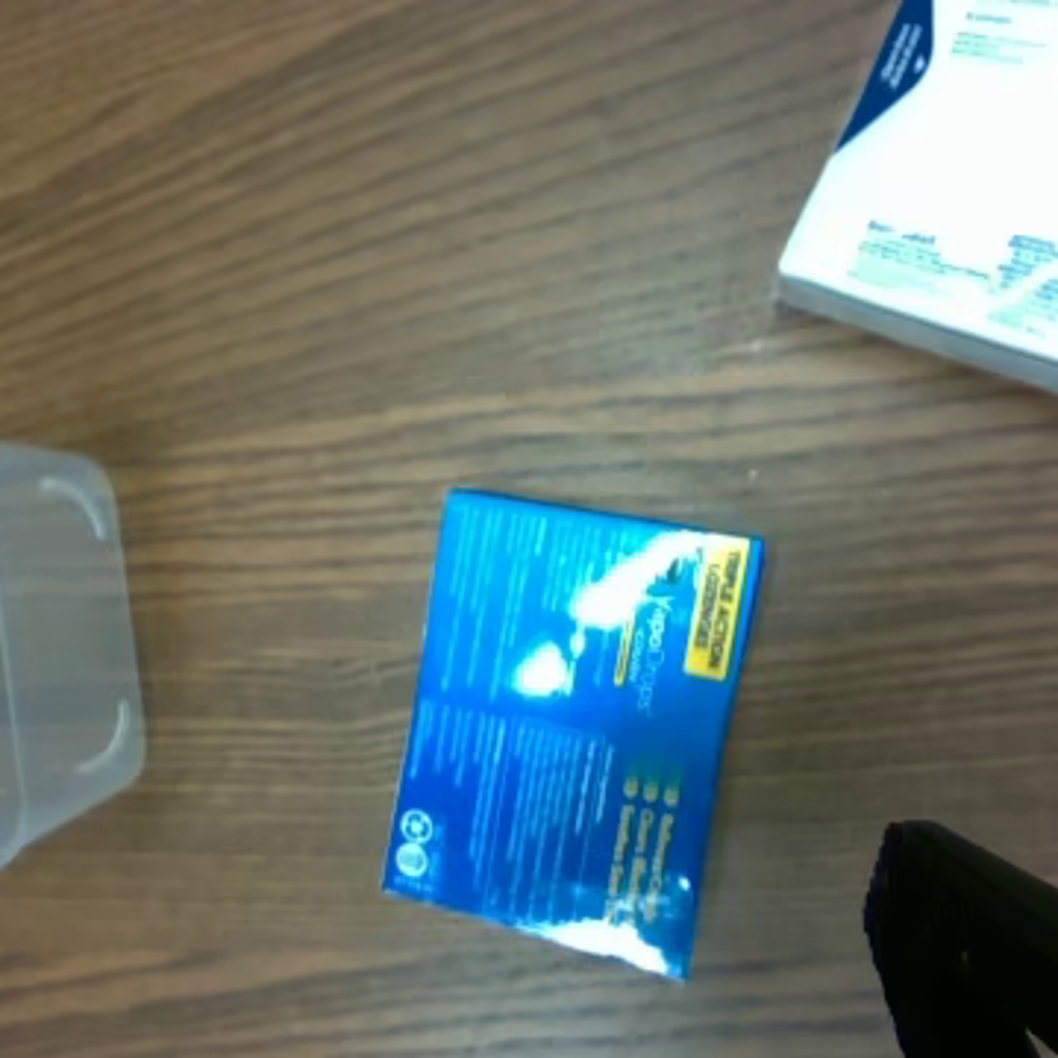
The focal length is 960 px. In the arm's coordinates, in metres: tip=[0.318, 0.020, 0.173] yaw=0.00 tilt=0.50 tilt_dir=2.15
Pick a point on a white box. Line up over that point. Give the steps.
White box: pixel (1009, 233)
Spot straight below the gripper: (577, 653)
Error right in the picture ≈ 0.093 m
Error up in the picture ≈ 0.096 m
Picture right, in the arm's axes = (cos(yaw), sin(yaw)) = (cos(0.00), sin(0.00)) = (1.000, 0.000)
Picture up, in the arm's axes = (-sin(yaw), cos(yaw)) = (0.000, 1.000)
Move = error right × picture right + error up × picture up = 0.093 × (1.000, 0.000) + 0.096 × (0.000, 1.000) = (0.093, 0.096) m
Goal = tip + move = (0.318, 0.020) + (0.093, 0.096) = (0.411, 0.116) m
Distance to move = √(0.093² + 0.096²) = 0.134 m
Lined up before moving (within 0.02 m)? 0.134 ≥ 0.02, so no
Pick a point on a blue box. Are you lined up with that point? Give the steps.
Blue box: pixel (592, 603)
Spot straight below the gripper: (577, 653)
Error right in the picture ≈ 0.004 m
Error up in the picture ≈ 0.012 m
Picture right, in the arm's axes = (cos(yaw), sin(yaw)) = (cos(0.00), sin(0.00)) = (1.000, 0.000)
Picture up, in the arm's axes = (-sin(yaw), cos(yaw)) = (0.000, 1.000)
Move = error right × picture right + error up × picture up = 0.004 × (1.000, 0.000) + 0.012 × (0.000, 1.000) = (0.004, 0.012) m
Goal = tip + move = (0.318, 0.020) + (0.004, 0.012) = (0.322, 0.032) m
Distance to move = √(0.004² + 0.012²) = 0.013 m
Lined up (within 0.02 m)? 0.013 < 0.02, so yes
